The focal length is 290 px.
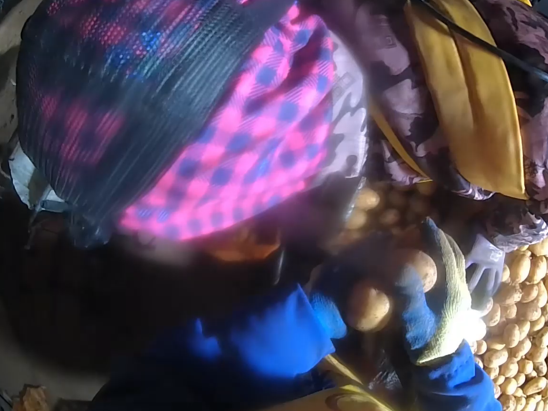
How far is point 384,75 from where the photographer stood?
0.164m

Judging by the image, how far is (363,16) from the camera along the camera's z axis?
15.5 centimetres

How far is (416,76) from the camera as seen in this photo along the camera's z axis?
0.154 meters

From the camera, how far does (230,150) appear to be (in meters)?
0.138

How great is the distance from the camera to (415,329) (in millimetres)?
237

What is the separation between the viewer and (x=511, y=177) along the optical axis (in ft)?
0.473

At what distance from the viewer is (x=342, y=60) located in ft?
0.559

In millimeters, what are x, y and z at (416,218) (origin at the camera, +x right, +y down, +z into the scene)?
(314, 27, 593)

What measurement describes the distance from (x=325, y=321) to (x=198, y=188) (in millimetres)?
212

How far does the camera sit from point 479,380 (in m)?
0.219

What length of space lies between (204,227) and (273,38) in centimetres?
13.7

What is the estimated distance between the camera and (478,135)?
0.478ft

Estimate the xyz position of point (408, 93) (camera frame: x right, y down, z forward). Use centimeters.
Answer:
(8.5, -7.2, 16.3)

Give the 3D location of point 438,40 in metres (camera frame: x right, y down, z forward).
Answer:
(0.098, -0.102, 0.136)
